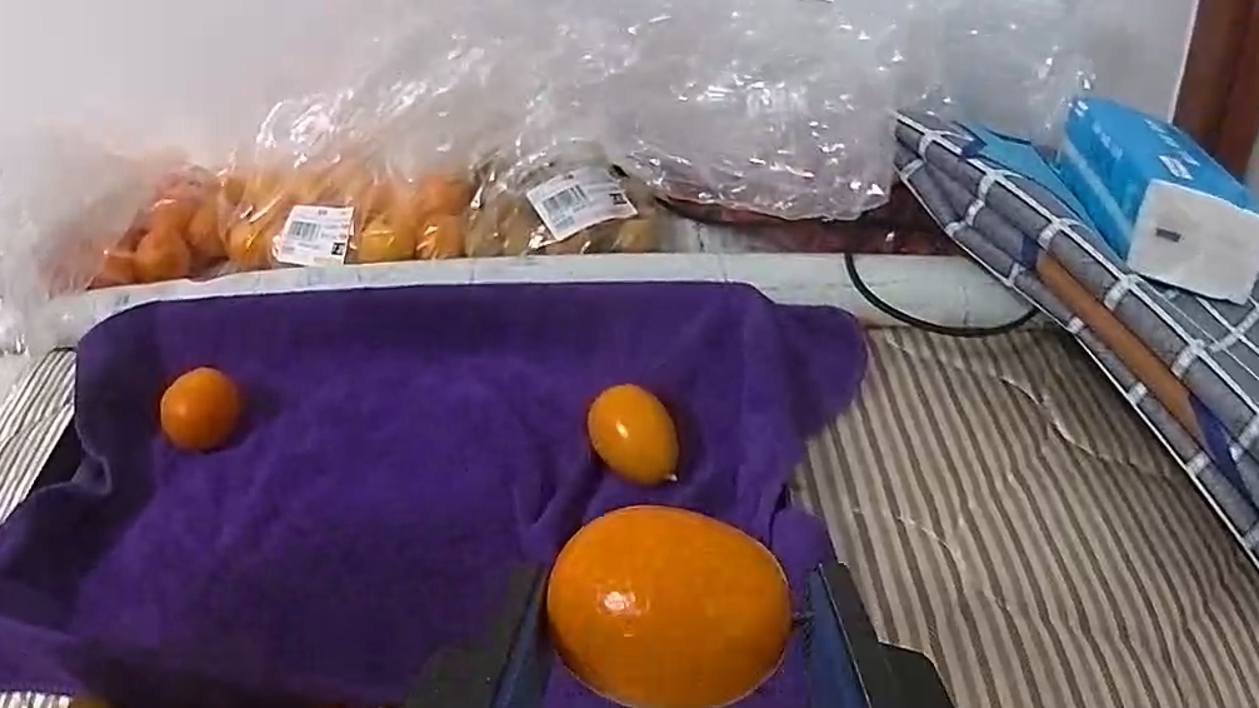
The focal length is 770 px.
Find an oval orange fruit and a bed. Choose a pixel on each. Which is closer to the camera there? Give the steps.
Oval orange fruit: pixel (672, 607), depth ≈ 10.3 cm
Bed: pixel (1103, 638), depth ≈ 25.1 cm
Depths: 10.3 < 25.1
Answer: oval orange fruit
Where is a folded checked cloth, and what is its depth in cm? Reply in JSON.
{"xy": [1240, 388], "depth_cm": 25.8}
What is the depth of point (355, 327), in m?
0.35
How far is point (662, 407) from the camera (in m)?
0.30
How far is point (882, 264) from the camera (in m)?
0.38
